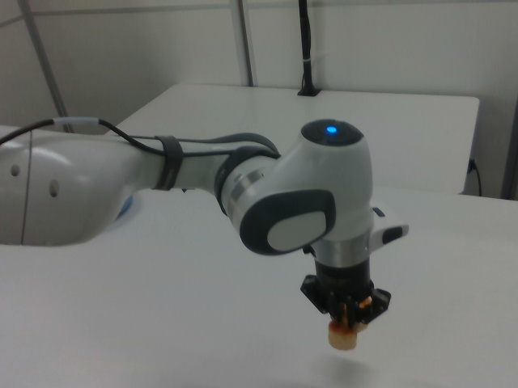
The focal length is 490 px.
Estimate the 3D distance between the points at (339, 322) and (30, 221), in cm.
48.3
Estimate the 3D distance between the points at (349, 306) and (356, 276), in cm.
7.6
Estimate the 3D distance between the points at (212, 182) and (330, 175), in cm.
15.9
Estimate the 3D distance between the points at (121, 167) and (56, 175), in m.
0.07
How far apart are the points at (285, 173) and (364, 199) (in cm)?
10.4
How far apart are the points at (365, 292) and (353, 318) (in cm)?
6.4
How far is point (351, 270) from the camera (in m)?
0.63
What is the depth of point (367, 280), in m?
0.67
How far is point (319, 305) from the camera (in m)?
0.73
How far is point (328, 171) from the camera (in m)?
0.53
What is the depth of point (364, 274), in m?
0.65
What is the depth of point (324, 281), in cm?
66.2
